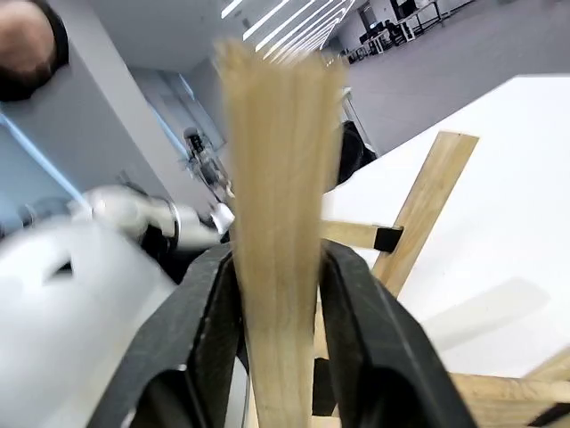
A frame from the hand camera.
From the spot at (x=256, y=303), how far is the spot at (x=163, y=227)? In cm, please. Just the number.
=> 33
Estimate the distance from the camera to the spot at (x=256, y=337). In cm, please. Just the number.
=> 9
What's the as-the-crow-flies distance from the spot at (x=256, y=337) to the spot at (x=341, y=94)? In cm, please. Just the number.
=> 7
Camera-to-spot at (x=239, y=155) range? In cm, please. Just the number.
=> 7
